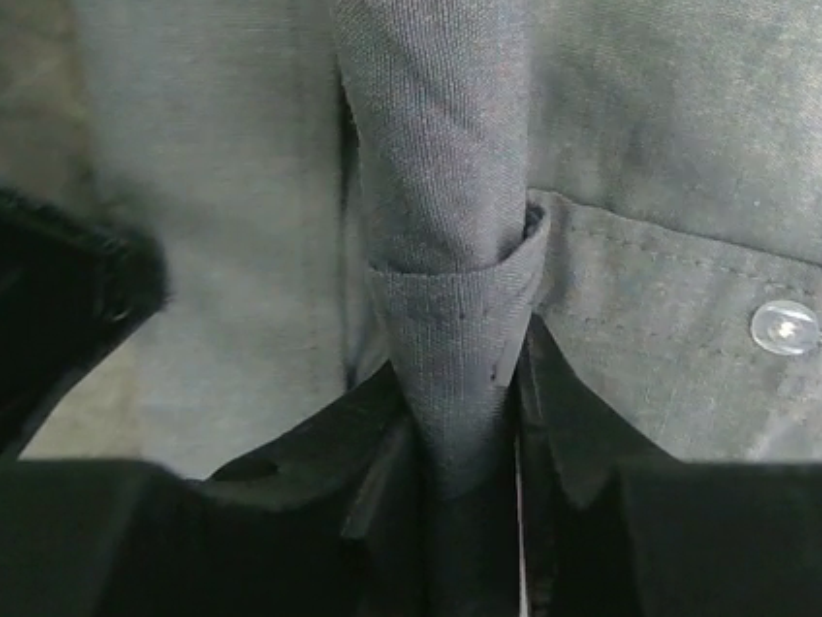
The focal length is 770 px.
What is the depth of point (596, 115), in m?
0.140
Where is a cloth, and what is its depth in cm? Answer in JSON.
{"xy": [687, 51], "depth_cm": 13.3}
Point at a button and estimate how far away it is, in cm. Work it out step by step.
Location: (782, 326)
Endpoints: (751, 327), (819, 327)
Span in the image = 819 − 751 = 68 px
Actual span ≈ 1.4 cm
Distance = focal length × actual span ÷ span in the image = 770 × 1.4 ÷ 68 = 15.9 cm
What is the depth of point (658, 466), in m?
0.034
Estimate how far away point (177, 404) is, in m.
0.157
